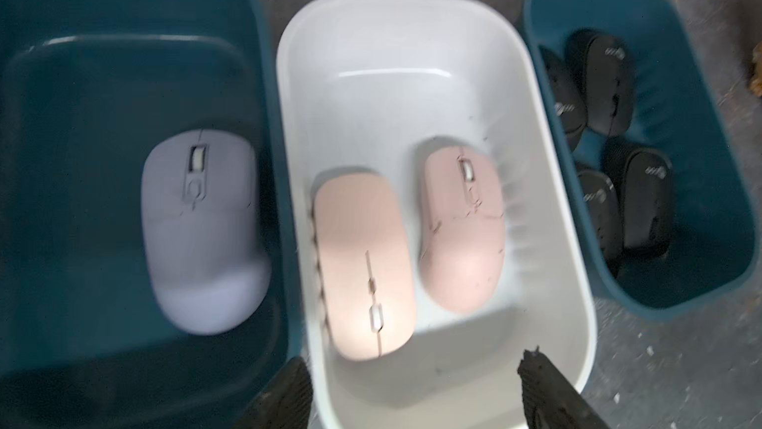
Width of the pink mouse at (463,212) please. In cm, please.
5.5 centimetres.
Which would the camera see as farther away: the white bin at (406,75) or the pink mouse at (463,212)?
The white bin.
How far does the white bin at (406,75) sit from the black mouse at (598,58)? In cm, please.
17.3 centimetres.
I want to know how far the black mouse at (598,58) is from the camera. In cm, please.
29.6 centimetres.
